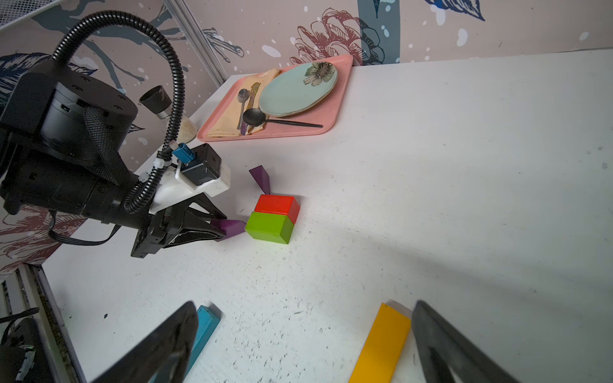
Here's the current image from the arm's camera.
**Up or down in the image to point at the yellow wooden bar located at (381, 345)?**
down

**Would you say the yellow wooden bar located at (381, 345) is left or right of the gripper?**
right

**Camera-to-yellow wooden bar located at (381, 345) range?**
19.7 cm

